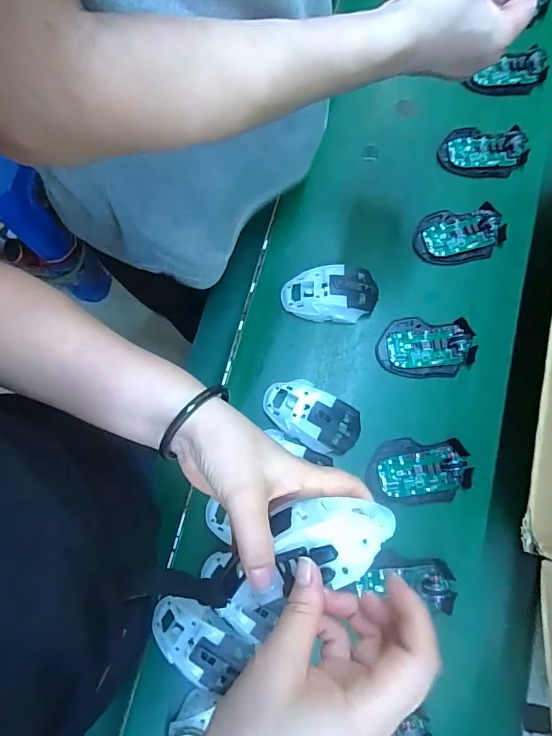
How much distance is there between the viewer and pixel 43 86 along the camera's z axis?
0.206 m

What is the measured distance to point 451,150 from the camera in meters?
0.588

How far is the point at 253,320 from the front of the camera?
558mm

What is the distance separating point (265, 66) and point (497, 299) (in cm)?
41.3

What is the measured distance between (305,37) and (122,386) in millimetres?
248

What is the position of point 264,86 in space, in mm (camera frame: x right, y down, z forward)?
(-7, -172, 266)

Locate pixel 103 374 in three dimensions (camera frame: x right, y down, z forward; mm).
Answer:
(-112, 4, 284)

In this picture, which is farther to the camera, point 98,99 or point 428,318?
point 428,318

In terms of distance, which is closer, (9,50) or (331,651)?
(9,50)

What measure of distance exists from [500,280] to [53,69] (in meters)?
0.524

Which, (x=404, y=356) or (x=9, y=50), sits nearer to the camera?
(x=9, y=50)

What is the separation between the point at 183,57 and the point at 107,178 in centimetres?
15.7

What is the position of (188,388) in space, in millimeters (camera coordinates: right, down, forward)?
(-57, 13, 285)

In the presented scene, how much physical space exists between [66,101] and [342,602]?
30.5cm

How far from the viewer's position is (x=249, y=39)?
10.07 inches

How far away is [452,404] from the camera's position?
1.744ft

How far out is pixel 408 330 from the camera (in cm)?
53.8

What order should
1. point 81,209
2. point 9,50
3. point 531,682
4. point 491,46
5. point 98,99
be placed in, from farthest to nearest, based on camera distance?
point 531,682
point 81,209
point 491,46
point 98,99
point 9,50

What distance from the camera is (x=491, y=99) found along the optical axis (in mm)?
623

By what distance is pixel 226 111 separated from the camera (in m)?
0.268

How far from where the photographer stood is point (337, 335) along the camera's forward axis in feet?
1.788

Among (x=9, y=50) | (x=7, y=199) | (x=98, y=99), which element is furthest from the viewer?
(x=7, y=199)

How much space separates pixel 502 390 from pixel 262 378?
0.296 meters
